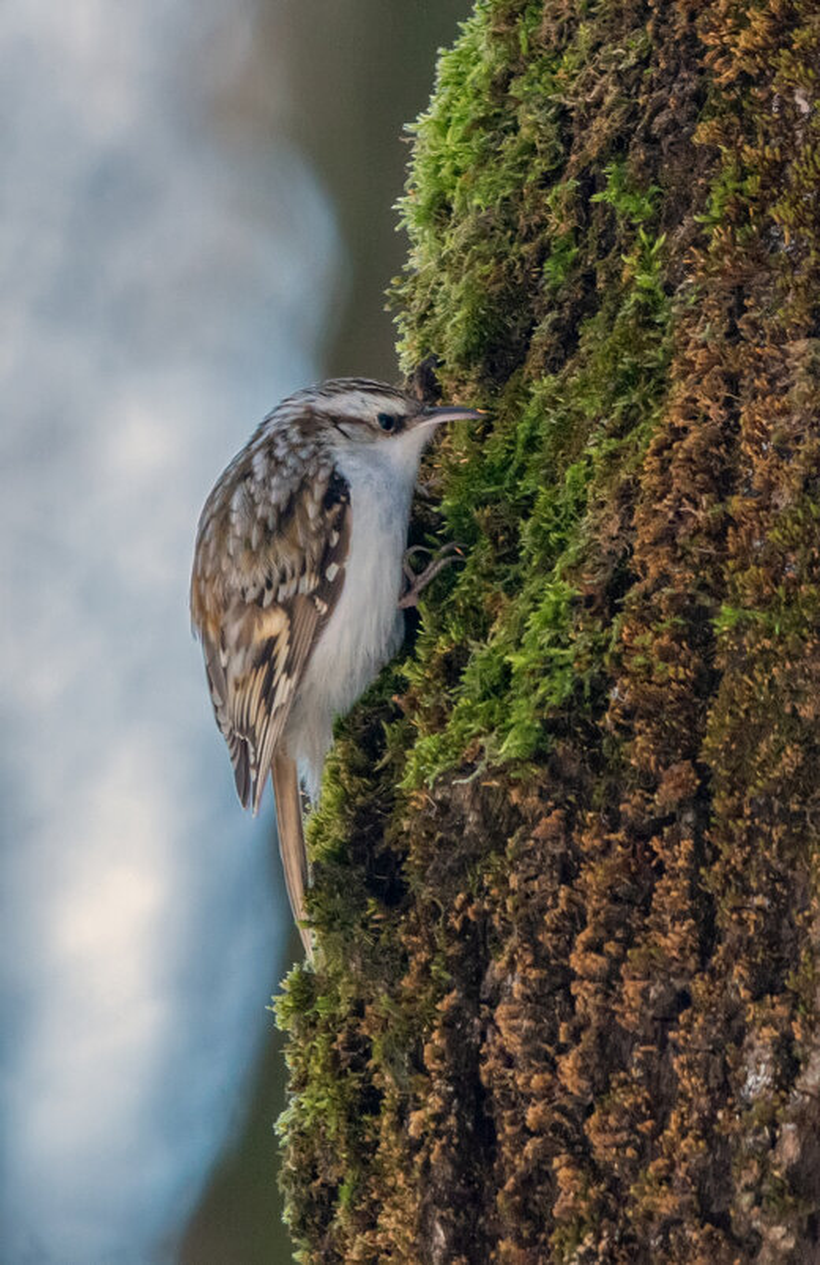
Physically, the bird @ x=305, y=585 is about 11.2 cm in length.
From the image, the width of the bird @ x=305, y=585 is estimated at 4.2 cm.
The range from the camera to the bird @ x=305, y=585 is 41.7 cm.
